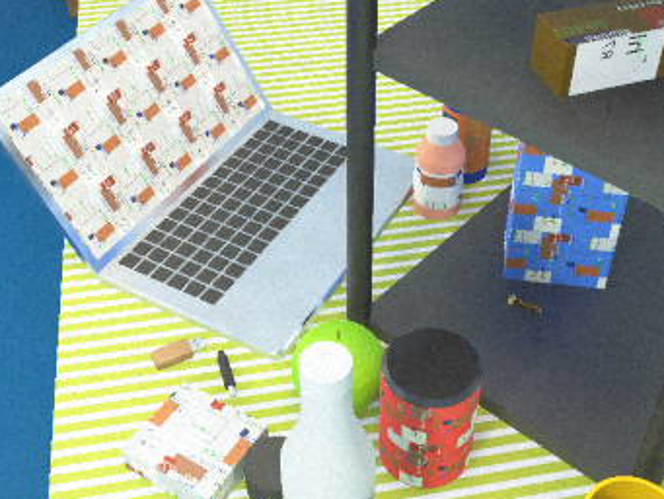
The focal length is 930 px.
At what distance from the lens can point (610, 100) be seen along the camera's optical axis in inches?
23.48

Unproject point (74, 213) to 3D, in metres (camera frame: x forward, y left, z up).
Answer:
(0.877, 0.238, 0.034)

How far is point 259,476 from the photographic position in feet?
2.332

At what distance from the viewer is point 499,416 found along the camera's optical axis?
0.776 meters

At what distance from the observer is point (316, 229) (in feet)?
3.051

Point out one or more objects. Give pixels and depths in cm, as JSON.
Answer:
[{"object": "box", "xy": [663, 34], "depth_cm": 58.9}, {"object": "USB stick", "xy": [176, 351], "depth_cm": 82.3}, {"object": "laptop", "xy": [187, 170], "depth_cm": 97.8}]

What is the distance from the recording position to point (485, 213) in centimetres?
93.7

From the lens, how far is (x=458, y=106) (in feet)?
2.017

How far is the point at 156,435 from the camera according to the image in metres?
0.741

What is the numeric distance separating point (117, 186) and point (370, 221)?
0.950ft

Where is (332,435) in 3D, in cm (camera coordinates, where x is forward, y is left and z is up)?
(55.1, 0.0, -10.8)

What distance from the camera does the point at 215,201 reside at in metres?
0.960
